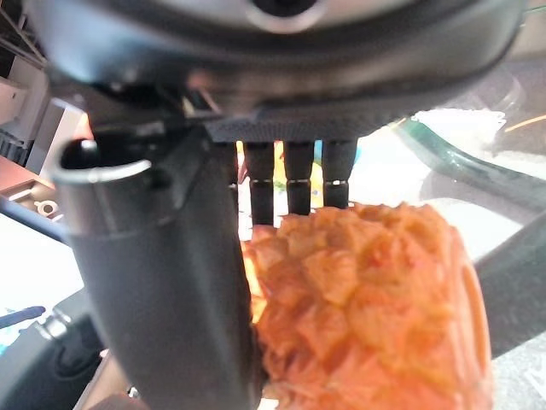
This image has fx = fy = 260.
Prompt: Judge whether the surface at (281, 271) lies more than 69 millimeters away from the camera.
Response: Yes.

Prompt: Determine the distance from the surface at (345, 359) to the surface at (248, 240).
Response: 57 millimeters.

Prompt: Judging from the image, how far is the surface at (290, 219) from the surface at (281, 271)?
Response: 28 millimeters.

Prompt: Estimate the camera's range to the surface at (196, 206).
Response: 56 millimeters.

Prompt: If I'm looking through this camera, how far away is the surface at (345, 359)?
Response: 77 millimeters.

Prompt: Say the depth of the surface at (248, 240).
Response: 112 millimeters.

Prompt: depth from camera for the surface at (124, 342)
Response: 61 millimeters.

Prompt: please estimate depth for the surface at (290, 219)
Response: 116 millimeters.

